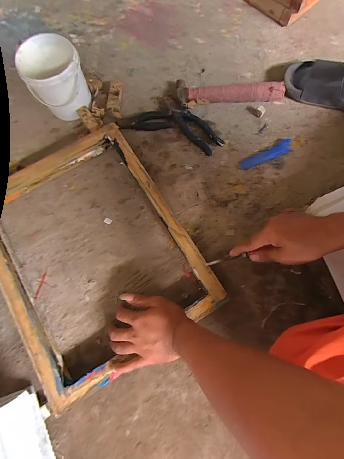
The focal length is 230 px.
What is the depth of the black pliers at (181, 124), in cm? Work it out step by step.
Opposite edges: (130, 116), (223, 146)
True size across the view ≈ 24.0 cm
Size in pixels = √((223 − 130)² + (146 − 116)²) = 98 px
Distance = focal length × true size ÷ size in pixels = 230 × 24.0 ÷ 98 = 56.3 cm
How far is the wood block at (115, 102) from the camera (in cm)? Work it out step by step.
Opposite edges: (115, 80), (113, 116)
True size across the view ≈ 9.0 cm
Size in pixels = √((115 − 113)² + (116 − 80)²) = 36 px
Distance = focal length × true size ÷ size in pixels = 230 × 9.0 ÷ 36 = 57.5 cm
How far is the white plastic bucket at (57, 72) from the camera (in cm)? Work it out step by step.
Opposite edges: (25, 40), (78, 119)
True size across the view ≈ 21.7 cm
Size in pixels = √((78 − 25)² + (119 − 40)²) = 95 px
Distance = focal length × true size ÷ size in pixels = 230 × 21.7 ÷ 95 = 52.5 cm
